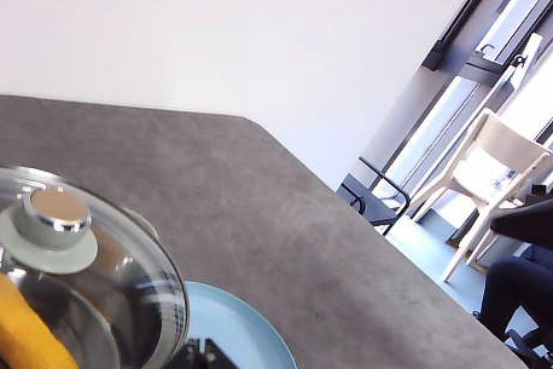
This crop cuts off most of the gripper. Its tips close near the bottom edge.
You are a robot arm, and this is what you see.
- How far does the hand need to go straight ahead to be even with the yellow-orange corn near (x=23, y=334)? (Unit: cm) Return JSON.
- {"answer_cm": 23.9}
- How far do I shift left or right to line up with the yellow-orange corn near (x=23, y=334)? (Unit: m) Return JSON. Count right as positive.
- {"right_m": -0.129}
